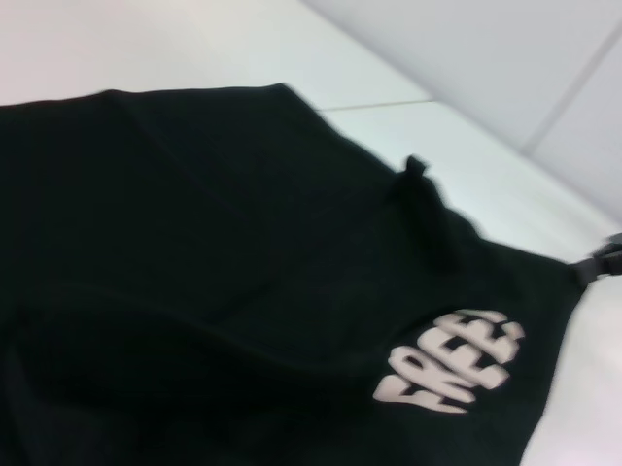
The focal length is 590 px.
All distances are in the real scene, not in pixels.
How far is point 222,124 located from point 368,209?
0.151 metres

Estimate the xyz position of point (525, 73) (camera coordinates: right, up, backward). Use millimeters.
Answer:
(318, 235, -862)

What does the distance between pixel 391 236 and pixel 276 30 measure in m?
0.462

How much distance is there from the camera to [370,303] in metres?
0.410

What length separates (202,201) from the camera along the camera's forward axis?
16.82 inches

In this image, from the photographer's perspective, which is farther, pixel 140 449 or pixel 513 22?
pixel 513 22

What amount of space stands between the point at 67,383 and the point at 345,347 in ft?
0.536

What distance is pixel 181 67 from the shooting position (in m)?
0.606

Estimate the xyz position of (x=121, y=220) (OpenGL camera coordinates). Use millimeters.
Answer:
(-116, 10, -379)

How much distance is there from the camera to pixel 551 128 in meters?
0.861

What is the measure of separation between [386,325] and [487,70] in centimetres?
62.5

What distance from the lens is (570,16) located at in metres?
0.810

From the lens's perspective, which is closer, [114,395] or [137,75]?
[114,395]

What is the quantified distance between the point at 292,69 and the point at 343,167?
0.247m

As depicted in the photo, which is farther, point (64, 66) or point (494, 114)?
point (494, 114)

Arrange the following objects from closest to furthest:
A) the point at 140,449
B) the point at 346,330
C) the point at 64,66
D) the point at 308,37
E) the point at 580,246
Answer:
the point at 140,449, the point at 346,330, the point at 64,66, the point at 580,246, the point at 308,37

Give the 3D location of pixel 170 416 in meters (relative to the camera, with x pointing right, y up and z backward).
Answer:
(-0.063, -0.085, -0.281)

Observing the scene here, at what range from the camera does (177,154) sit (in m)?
0.459

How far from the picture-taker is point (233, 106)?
56.5cm

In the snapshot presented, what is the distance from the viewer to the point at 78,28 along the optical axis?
0.572 metres

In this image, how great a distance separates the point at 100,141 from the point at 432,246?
27.4 cm

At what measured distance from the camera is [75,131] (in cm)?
43.3

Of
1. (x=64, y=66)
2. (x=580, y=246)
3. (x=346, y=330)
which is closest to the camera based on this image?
(x=346, y=330)
